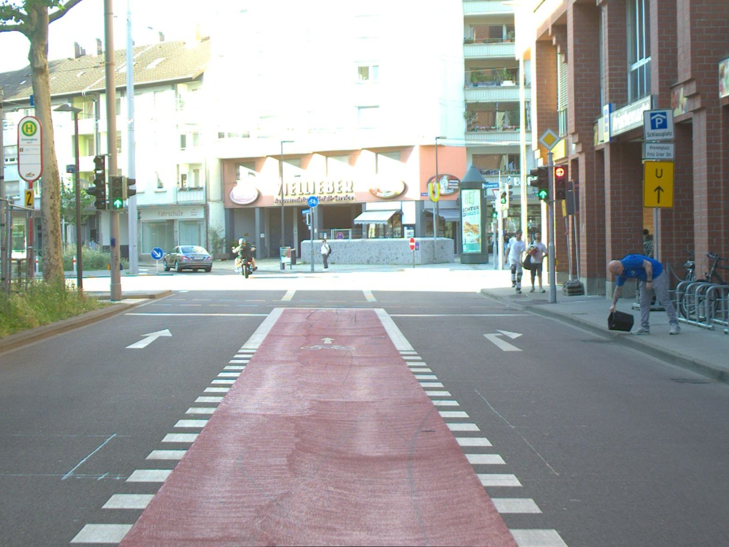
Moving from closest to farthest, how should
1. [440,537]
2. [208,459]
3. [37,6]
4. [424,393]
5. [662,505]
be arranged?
[440,537]
[662,505]
[208,459]
[424,393]
[37,6]

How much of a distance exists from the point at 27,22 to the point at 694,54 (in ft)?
50.1

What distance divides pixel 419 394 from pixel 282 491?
643 centimetres

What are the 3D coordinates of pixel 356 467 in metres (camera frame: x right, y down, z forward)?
(-0.05, 1.30, 10.53)

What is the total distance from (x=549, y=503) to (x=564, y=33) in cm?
3619

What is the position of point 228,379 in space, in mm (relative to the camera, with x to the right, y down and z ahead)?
(-1490, 1157, 17130)

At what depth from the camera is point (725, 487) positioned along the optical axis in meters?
9.97

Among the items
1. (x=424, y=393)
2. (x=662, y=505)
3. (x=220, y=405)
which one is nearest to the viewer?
(x=662, y=505)

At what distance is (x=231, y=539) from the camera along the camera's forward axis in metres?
8.03

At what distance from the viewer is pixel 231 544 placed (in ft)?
26.1

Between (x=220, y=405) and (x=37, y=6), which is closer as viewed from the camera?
(x=220, y=405)

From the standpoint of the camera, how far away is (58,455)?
10.9 metres

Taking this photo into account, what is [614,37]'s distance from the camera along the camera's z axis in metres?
40.1

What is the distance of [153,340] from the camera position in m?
23.6

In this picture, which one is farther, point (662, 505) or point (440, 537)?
point (662, 505)

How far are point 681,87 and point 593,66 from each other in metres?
10.1

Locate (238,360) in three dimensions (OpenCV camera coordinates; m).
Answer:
(-1.60, 1.10, 19.86)

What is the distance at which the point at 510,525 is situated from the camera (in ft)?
27.9

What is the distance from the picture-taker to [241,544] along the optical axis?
7.90m

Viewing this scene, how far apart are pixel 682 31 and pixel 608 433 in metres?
19.5

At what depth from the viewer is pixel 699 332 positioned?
2402 cm

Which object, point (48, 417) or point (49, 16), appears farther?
point (49, 16)

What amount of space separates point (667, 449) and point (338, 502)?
11.5ft
